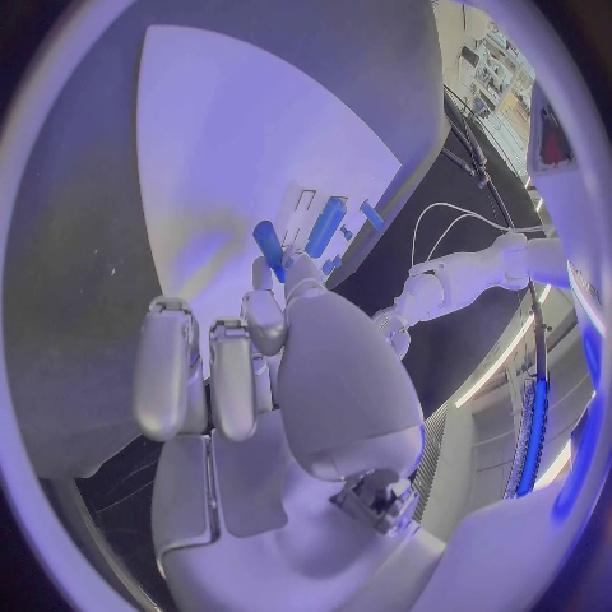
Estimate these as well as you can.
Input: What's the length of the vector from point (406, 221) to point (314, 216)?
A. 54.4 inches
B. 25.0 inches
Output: B.
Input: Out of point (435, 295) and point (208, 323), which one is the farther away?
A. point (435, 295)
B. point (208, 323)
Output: A.
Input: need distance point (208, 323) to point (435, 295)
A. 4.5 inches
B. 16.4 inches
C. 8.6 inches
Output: B.
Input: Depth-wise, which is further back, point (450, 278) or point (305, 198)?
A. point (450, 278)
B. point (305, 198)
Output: A.
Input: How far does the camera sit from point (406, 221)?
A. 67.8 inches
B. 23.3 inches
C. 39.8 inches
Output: B.
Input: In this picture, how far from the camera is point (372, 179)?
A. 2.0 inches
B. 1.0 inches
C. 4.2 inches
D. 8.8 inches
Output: D.
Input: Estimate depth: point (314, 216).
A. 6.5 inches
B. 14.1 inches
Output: A.
